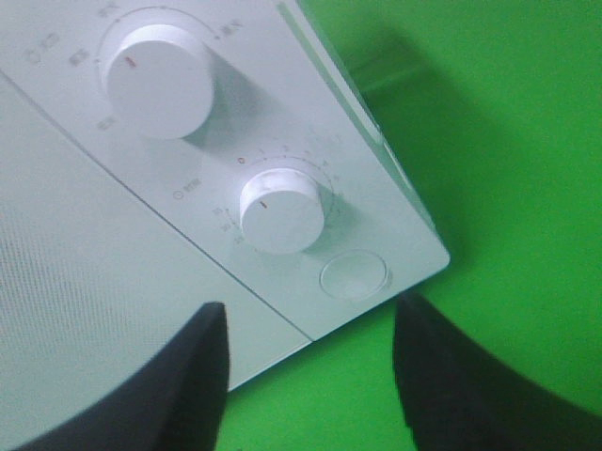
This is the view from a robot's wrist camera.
Q1. Does the TCP fall short of the white timer knob at (280,206) after 2 inches along its heading?
A1. Yes.

Q2. Does the TCP fall short of the round button at (354,274) after 7 inches along its heading?
A2. No.

Q3. hmm, the round button at (354,274)... left of my hand or right?
A3. Right.

